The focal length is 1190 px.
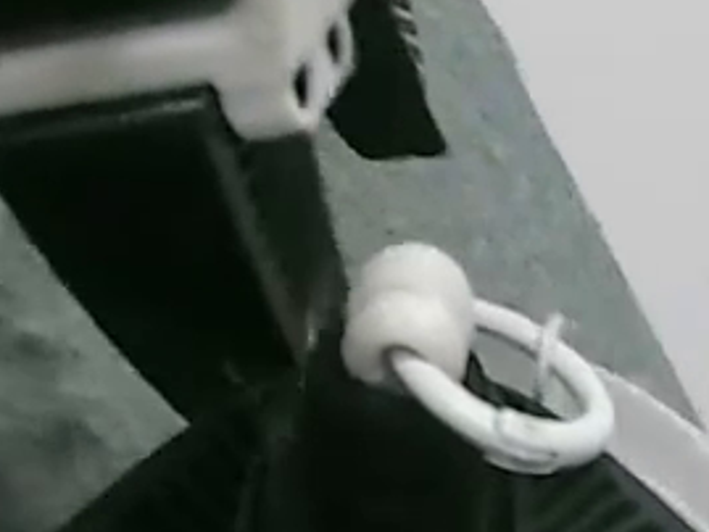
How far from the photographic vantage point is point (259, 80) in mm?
106

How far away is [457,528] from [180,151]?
1.83 inches

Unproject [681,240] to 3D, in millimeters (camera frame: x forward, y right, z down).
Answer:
(517, 145, -11)

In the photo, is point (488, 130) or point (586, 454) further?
point (488, 130)

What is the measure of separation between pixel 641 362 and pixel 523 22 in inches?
6.79

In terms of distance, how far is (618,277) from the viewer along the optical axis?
0.532 m

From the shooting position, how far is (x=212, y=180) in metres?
0.112

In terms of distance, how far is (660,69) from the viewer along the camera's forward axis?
0.519 m

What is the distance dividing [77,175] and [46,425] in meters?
0.204

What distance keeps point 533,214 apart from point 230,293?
0.394 metres

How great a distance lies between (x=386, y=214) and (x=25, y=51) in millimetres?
327

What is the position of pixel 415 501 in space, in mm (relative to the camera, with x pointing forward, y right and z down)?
(120, 6, 23)

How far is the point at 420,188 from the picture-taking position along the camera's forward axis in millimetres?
460

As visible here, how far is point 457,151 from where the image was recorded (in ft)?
1.614

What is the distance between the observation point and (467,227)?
470 mm

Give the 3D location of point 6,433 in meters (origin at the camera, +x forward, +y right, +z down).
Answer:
(0.298, -0.082, 0.039)

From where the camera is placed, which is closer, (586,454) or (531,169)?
(586,454)

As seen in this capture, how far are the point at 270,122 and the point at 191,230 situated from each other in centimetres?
1.6

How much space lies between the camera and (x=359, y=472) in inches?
4.69

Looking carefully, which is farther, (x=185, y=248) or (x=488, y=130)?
(x=488, y=130)

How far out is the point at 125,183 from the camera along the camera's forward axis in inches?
4.44
